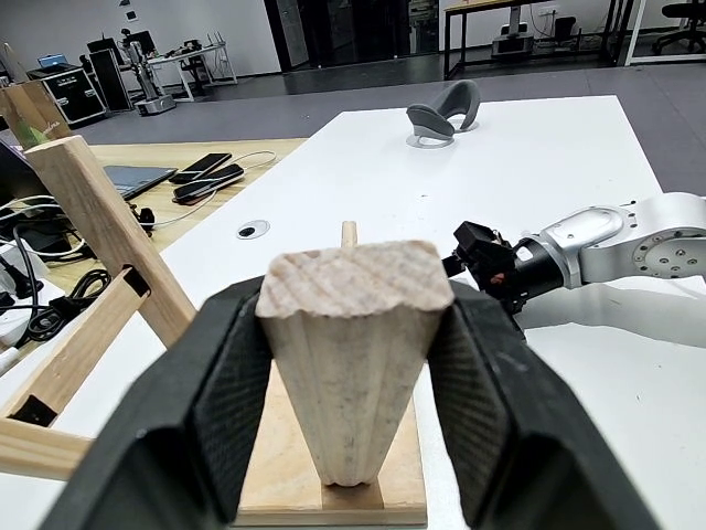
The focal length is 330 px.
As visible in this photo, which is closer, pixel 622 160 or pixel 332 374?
pixel 332 374

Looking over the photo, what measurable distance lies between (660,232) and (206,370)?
0.333 meters

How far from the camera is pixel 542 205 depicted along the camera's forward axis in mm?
478

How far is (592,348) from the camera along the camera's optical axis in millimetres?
296

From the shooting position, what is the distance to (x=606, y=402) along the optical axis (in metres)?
0.259

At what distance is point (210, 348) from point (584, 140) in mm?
764

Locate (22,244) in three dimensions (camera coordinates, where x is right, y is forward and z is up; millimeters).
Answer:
(-479, 485, 42)

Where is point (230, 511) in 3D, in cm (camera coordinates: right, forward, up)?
(-2.3, 6.5, -4.6)

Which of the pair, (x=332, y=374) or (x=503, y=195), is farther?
(x=503, y=195)

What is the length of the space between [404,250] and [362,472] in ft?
0.374

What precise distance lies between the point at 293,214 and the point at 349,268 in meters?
0.515

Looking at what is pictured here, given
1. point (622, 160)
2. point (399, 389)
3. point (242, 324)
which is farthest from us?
point (622, 160)

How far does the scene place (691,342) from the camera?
0.287 metres

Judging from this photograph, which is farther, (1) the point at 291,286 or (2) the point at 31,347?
(2) the point at 31,347

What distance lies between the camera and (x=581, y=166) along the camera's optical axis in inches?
21.44

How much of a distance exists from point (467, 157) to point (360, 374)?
653 mm

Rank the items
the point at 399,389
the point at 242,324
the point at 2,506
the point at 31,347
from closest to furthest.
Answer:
1. the point at 242,324
2. the point at 399,389
3. the point at 2,506
4. the point at 31,347

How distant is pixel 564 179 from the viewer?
0.522 meters

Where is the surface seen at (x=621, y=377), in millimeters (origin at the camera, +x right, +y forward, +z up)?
(221, 273, -84)

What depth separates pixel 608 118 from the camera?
67.9 centimetres

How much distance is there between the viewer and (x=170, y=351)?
0.061m

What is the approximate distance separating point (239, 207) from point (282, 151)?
0.993 feet

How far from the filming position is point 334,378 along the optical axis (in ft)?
0.280
